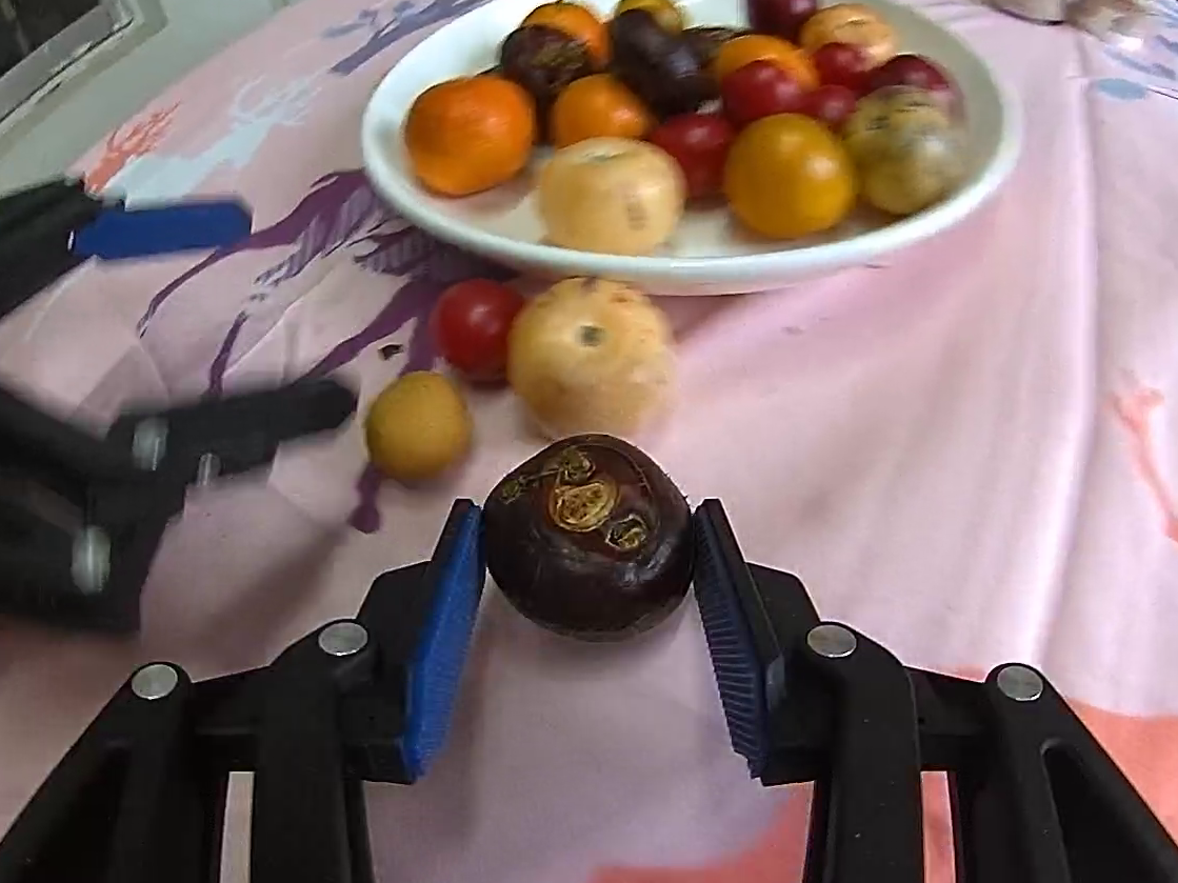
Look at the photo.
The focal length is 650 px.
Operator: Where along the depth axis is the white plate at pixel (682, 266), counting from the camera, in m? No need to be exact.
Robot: about 0.15 m
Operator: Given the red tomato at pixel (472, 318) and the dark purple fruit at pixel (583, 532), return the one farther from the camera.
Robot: the red tomato
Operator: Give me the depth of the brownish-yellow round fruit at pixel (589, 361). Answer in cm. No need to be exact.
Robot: about 15 cm
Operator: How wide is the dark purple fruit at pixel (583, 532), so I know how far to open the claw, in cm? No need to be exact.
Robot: about 4 cm
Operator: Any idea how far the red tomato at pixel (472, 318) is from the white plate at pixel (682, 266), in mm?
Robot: about 57 mm
